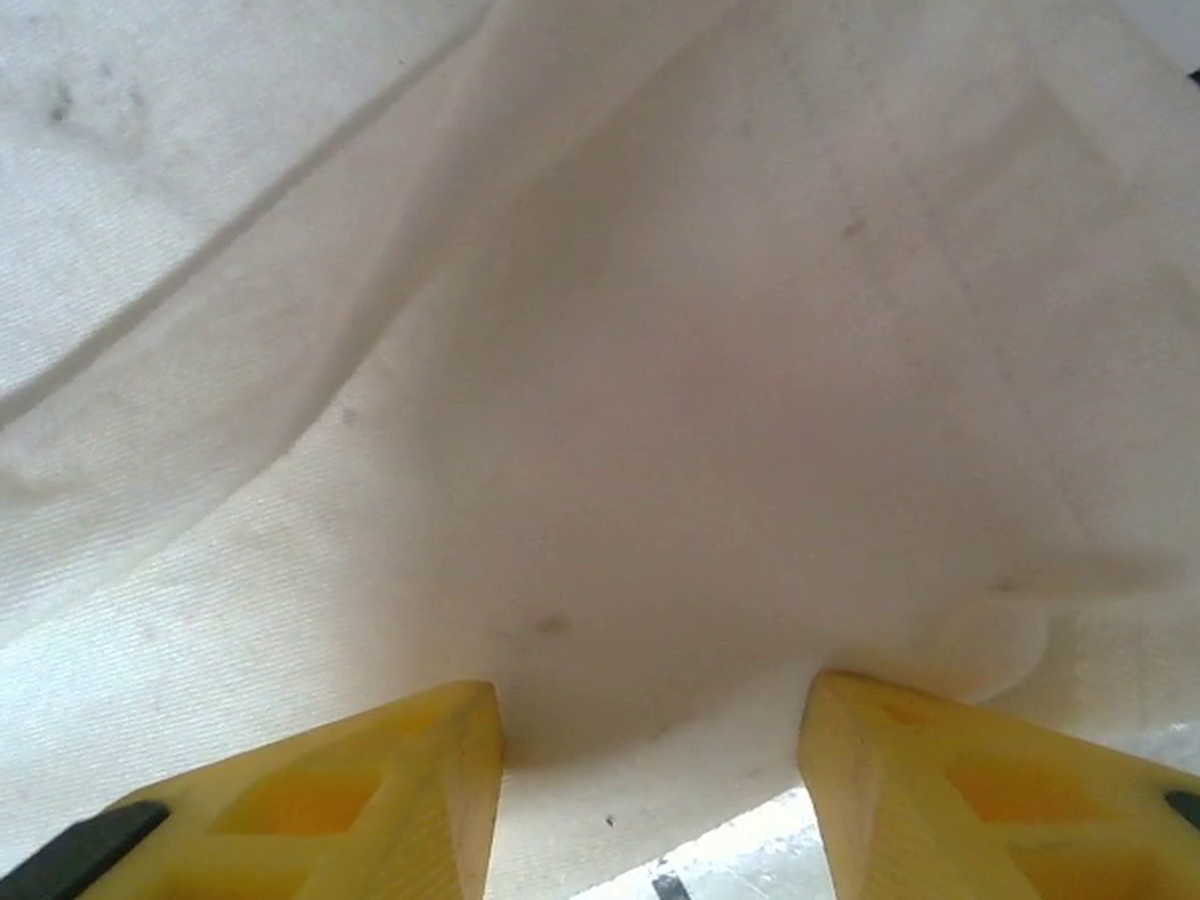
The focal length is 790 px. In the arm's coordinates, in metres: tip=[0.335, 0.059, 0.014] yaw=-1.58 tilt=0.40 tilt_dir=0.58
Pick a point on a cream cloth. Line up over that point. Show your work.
Cream cloth: pixel (642, 381)
Where the gripper would land: (665, 702)
Gap right in the image ≈ -0.002 m
Gap up in the image ≈ 0.040 m
Image right, in the arm's axes = (cos(yaw), sin(yaw)) = (cos(-1.58), sin(-1.58)) = (-0.009, -1.000)
Image up, in the arm's axes = (-sin(yaw), cos(yaw)) = (1.000, -0.009)
Move = gap right × image right + gap up × image up = -0.002 × (-0.009, -1.000) + 0.040 × (1.000, -0.009) = (0.040, 0.002) m
Target = tip + move = (0.335, 0.059) + (0.040, 0.002) = (0.375, 0.061) m
Length of the move = √(0.040² + 0.002²) = 0.040 m
Lined up before moving (within 0.02 m)? 0.040 ≥ 0.02, so no
